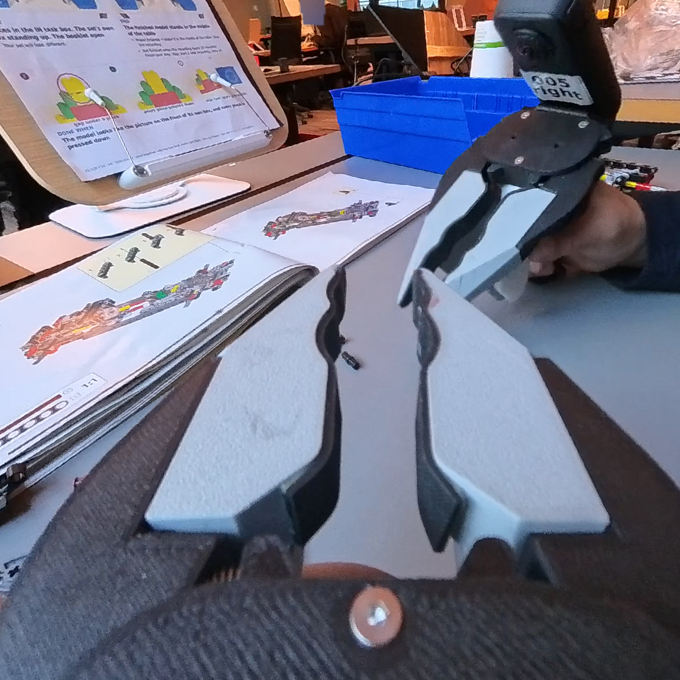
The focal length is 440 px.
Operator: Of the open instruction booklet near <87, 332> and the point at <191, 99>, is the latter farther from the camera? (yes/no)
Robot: Yes
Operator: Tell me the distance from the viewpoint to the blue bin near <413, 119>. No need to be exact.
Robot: 58 centimeters
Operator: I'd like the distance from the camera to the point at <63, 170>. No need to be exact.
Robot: 42 centimeters
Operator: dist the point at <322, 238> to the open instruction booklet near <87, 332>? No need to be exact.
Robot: 22 centimeters
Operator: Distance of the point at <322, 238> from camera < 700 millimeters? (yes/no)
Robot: Yes
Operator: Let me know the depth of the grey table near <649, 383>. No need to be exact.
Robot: 23 centimeters
